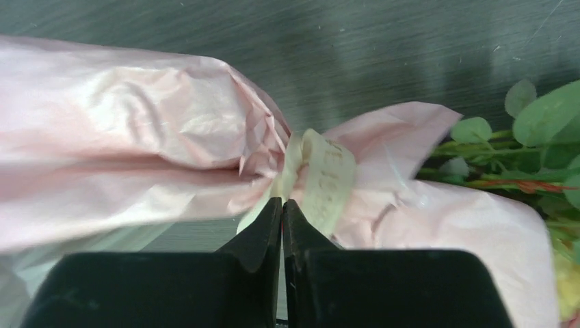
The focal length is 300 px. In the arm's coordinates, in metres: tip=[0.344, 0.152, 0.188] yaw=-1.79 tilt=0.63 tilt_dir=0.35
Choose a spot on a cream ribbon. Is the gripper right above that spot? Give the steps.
Cream ribbon: at (308, 152)
Going straight down, the gripper lands at: (344, 130)
Offset right in the picture: about 0.008 m, after correcting for the viewing angle (in raw pixels, the point is left of the landing spot)
Offset up in the picture: about 0.022 m, after correcting for the viewing angle (in raw pixels, the point is below the landing spot)
Picture right, in the arm's axes = (cos(yaw), sin(yaw)) = (cos(-1.79), sin(-1.79)) = (-0.217, -0.976)
Picture up, in the arm's axes = (-sin(yaw), cos(yaw)) = (0.976, -0.217)
Move = offset right * picture right + offset up * picture up = 0.008 * (-0.217, -0.976) + 0.022 * (0.976, -0.217) = (0.020, -0.013) m
Goal = tip + move = (0.344, 0.152) + (0.020, -0.013) = (0.364, 0.139) m
Distance to move = sqrt(0.020^2 + (-0.013)^2) = 0.024 m
Lined up (within 0.02 m)? 0.024 >= 0.02, so no
